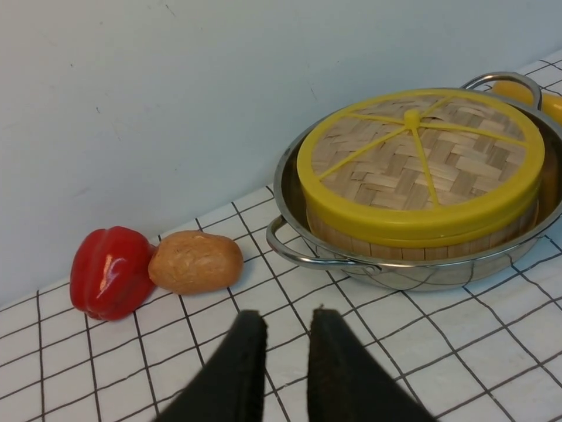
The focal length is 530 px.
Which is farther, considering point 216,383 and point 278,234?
point 278,234

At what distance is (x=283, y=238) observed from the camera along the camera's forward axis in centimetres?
56.5

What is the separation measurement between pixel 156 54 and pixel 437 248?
1.040 feet

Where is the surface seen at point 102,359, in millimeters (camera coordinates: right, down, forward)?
(-165, 137, 486)

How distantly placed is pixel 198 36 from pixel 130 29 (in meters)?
0.066

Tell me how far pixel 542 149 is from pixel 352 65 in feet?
0.787

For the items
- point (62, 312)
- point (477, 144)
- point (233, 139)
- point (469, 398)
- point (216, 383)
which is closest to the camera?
point (216, 383)

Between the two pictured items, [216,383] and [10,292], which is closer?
[216,383]

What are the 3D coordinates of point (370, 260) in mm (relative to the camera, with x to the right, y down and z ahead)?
(73, 40, 430)

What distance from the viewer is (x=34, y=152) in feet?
1.664

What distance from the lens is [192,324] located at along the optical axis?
498 mm

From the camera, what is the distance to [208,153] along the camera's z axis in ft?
1.938

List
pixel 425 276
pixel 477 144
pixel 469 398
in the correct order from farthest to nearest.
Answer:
pixel 477 144 → pixel 425 276 → pixel 469 398

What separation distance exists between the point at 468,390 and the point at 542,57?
1.793ft

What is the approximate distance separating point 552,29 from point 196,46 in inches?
19.71

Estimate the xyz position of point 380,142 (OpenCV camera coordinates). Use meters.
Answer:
(0.094, -0.065, 0.500)

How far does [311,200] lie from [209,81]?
0.570 feet

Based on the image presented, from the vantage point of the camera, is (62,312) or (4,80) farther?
(62,312)

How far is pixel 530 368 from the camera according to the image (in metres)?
0.404

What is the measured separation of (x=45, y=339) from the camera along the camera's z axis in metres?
0.519

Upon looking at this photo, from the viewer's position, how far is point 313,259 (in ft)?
1.424

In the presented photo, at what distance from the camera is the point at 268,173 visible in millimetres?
639

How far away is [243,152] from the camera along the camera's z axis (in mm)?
610
